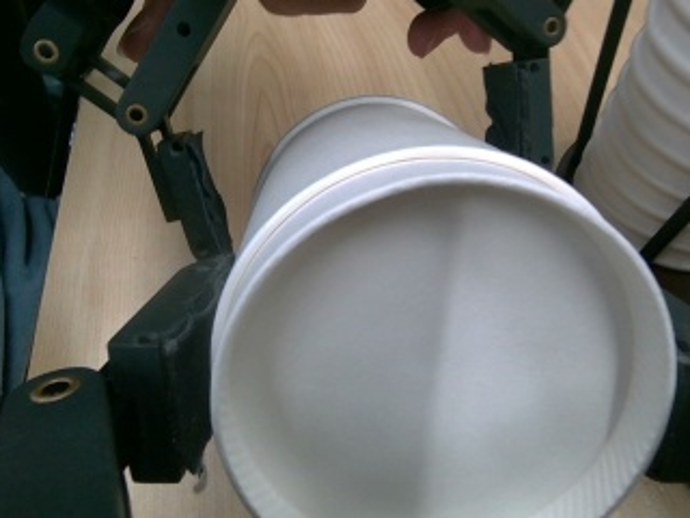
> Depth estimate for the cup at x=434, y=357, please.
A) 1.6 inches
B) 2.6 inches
B) 2.6 inches
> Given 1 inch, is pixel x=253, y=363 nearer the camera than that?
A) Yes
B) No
B) No
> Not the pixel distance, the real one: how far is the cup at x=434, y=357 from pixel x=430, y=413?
0.4 inches.
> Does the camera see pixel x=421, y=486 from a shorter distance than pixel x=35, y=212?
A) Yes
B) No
A) Yes
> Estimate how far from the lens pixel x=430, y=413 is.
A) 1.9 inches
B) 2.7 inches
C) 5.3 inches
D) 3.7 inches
B) 2.7 inches
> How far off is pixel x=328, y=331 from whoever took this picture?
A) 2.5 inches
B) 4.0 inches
A) 2.5 inches
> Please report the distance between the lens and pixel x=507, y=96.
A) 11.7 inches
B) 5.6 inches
B) 5.6 inches
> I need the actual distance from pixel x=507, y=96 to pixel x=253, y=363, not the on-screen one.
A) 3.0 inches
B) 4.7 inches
B) 4.7 inches
